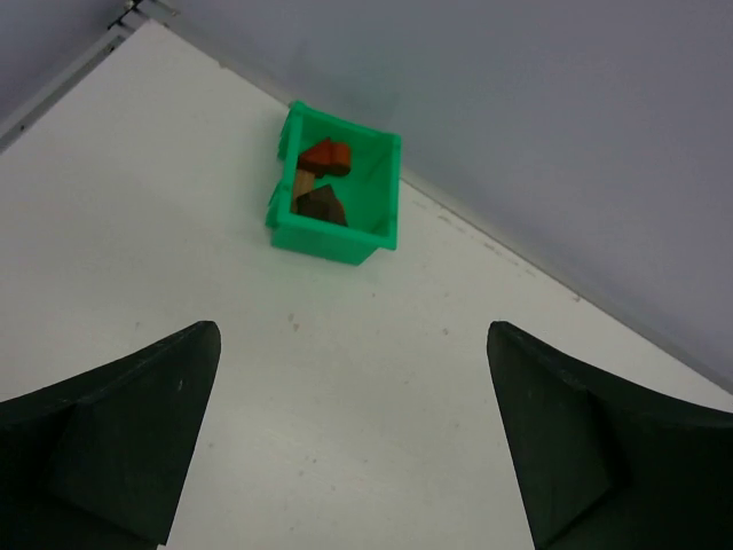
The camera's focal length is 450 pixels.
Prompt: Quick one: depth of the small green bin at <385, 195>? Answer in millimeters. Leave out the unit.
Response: 481

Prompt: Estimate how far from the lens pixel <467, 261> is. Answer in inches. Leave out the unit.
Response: 22.3

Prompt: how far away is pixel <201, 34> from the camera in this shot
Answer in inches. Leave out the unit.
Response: 20.1

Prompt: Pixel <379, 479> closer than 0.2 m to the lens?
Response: No.

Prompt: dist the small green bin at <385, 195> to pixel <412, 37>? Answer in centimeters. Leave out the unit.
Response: 16.6

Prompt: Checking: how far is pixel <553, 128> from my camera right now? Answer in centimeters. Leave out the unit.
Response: 48.5

